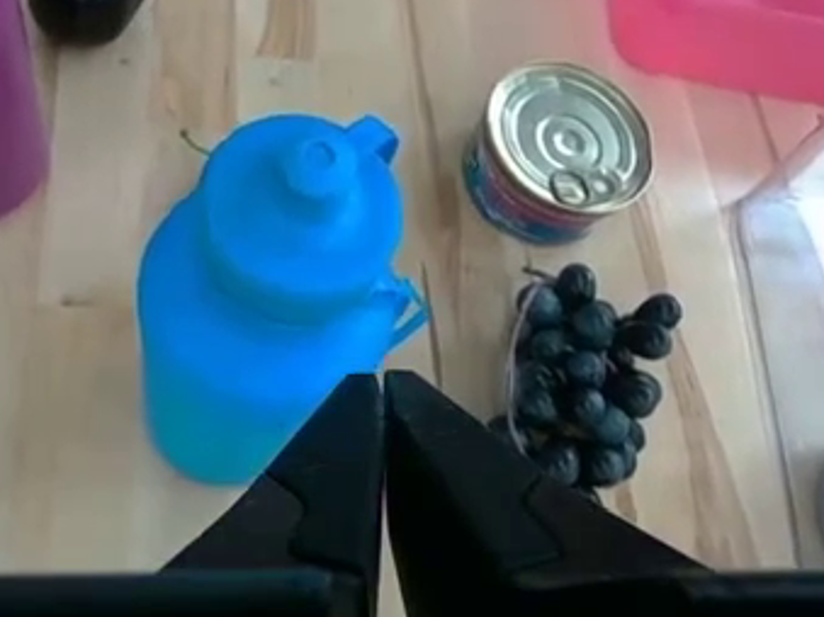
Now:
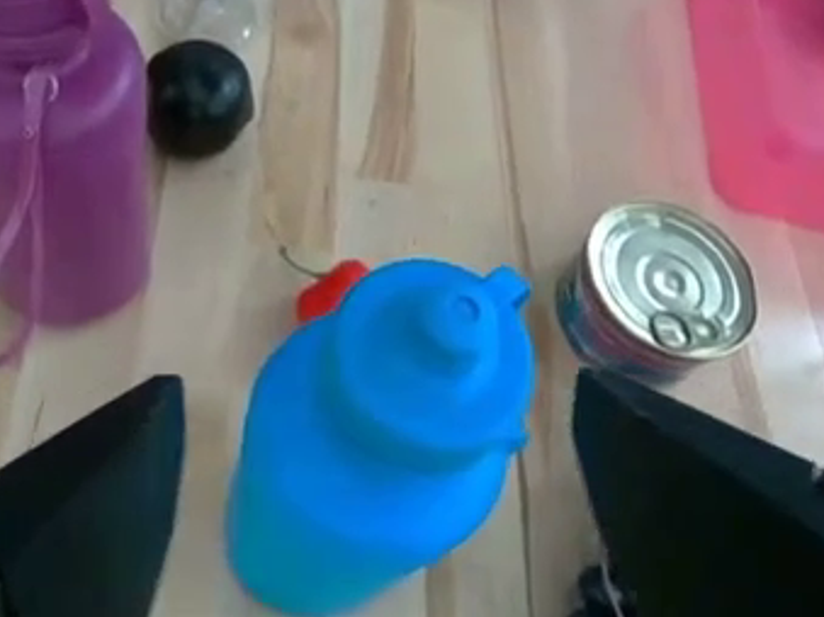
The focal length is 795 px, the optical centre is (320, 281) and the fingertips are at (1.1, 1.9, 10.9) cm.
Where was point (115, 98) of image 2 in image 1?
out of view
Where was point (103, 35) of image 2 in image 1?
out of view
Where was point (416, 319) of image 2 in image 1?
[279, 169]
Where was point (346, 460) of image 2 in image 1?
[228, 318]
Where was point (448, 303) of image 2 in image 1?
[304, 150]
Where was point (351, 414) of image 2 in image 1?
[224, 270]
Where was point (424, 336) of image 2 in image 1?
[286, 185]
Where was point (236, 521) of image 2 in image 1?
[150, 401]
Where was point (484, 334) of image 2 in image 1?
[342, 177]
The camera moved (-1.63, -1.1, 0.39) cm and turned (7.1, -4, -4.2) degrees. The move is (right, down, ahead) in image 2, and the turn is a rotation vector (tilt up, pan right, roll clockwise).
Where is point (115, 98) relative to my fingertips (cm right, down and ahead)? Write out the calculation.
Match in image 1: out of view, so can't triangulate
Depth ≈ 25.5 cm
Right of the camera = (x − centre x) × depth ÷ focal length = (115 − 320) × 25.5 ÷ 795 = -6.6 cm
Down from the camera = (y − centre y) × depth ÷ focal length = (98 − 281) × 25.5 ÷ 795 = -5.9 cm
Offset = (right, down, depth) − fingertips = (-6.6, -5.9, 25.5) − (1.1, 1.9, 10.9) = (-7.7, -7.8, 14.6) cm
Is that point where the fingertips would close? no
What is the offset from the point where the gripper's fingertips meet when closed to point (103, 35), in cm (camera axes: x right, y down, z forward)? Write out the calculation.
Match in image 1: out of view, so can't triangulate
Depth ≈ 25.2 cm
Right of the camera = (x − centre x) × depth ÷ focal length = (103 − 320) × 25.2 ÷ 795 = -6.9 cm
Down from the camera = (y − centre y) × depth ÷ focal length = (35 − 281) × 25.2 ÷ 795 = -7.8 cm
Offset = (right, down, depth) − fingertips = (-6.9, -7.8, 25.2) − (1.1, 1.9, 10.9) = (-8.0, -9.7, 14.3) cm
Is that point where the fingertips would close? no
